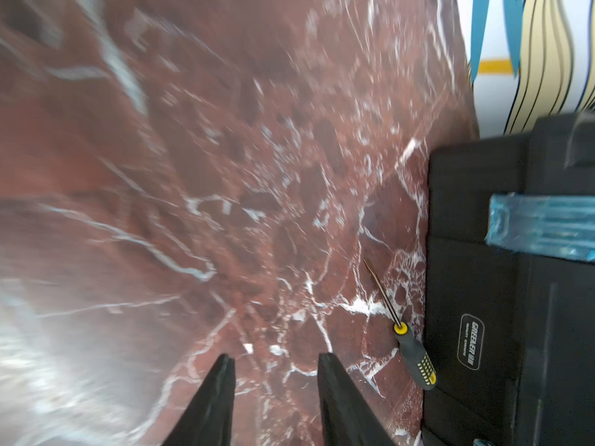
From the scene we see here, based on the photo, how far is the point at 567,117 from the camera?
0.214 metres

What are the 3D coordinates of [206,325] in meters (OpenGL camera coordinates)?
(-0.062, -0.065, -0.165)

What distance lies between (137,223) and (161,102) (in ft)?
0.216

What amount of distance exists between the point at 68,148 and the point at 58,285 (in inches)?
2.53

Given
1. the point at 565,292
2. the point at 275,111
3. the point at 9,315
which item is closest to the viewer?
the point at 9,315

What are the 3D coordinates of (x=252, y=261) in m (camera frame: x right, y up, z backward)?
(-0.034, -0.027, -0.181)

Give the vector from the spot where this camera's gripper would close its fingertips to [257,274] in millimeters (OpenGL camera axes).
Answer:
(-22, 14, -89)

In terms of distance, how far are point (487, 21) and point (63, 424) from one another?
1.743 feet

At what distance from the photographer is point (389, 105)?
0.839ft

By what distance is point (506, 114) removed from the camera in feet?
1.247

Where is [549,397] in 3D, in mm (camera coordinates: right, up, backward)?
(226, -147, -247)

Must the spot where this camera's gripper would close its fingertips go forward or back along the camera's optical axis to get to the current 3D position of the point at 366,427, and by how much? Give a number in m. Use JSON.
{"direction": "back", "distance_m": 0.033}

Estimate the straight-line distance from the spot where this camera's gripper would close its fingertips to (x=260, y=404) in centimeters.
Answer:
13.6

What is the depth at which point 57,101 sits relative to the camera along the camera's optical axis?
0.108 m

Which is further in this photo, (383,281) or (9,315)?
(383,281)

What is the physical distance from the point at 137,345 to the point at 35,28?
157mm

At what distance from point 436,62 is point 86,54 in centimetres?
33.1

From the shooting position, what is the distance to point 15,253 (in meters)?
0.104

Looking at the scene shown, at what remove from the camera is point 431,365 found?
34.1 cm

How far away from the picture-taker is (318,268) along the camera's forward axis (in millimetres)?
221

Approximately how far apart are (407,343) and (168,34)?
0.335m

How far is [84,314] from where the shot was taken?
0.123 meters

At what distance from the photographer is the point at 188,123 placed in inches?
5.70

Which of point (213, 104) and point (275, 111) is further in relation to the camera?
point (275, 111)

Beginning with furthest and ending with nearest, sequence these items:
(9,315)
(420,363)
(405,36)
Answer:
(420,363) > (405,36) > (9,315)

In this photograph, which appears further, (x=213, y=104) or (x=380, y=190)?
(x=380, y=190)

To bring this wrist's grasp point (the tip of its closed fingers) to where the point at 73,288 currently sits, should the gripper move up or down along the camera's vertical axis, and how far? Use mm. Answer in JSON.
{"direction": "up", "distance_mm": 18}
